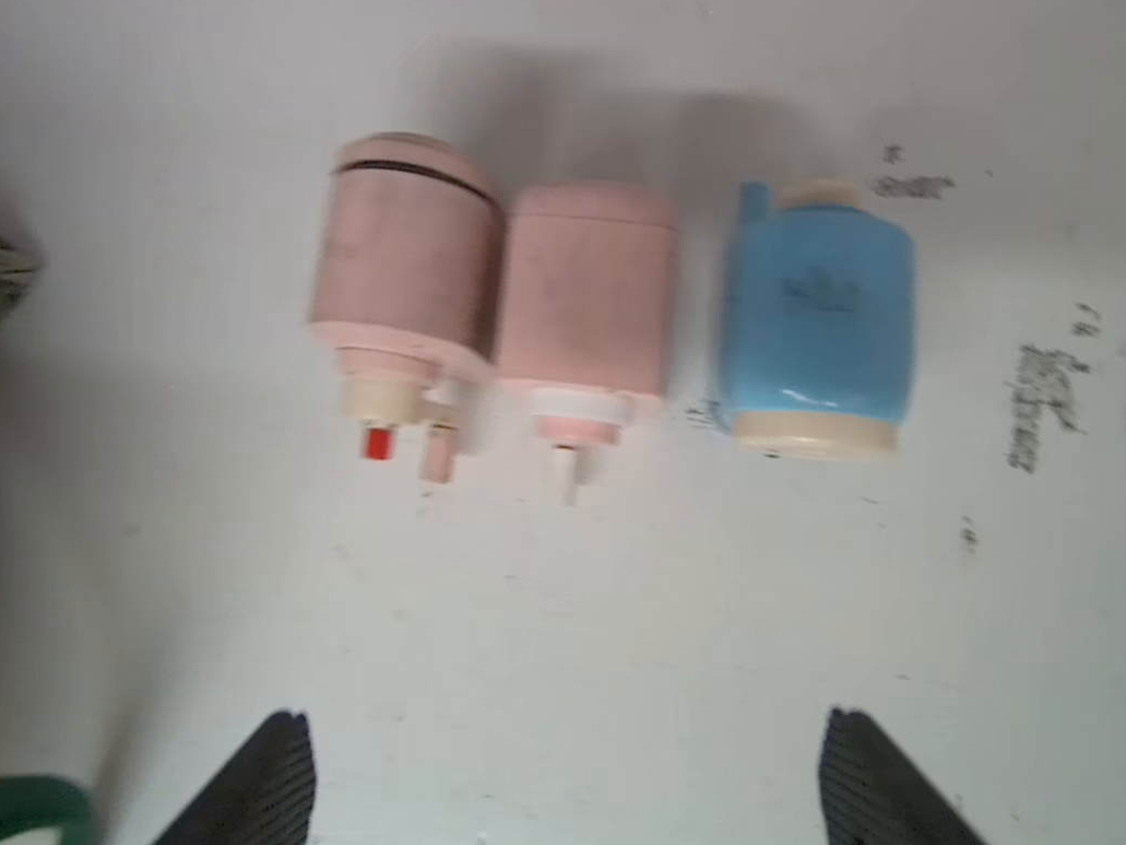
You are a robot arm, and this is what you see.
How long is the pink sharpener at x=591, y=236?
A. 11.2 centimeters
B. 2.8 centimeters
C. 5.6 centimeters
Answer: A.
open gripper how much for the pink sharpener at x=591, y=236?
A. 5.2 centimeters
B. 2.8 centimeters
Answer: A.
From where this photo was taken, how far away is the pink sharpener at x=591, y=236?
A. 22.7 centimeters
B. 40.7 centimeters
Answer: A.
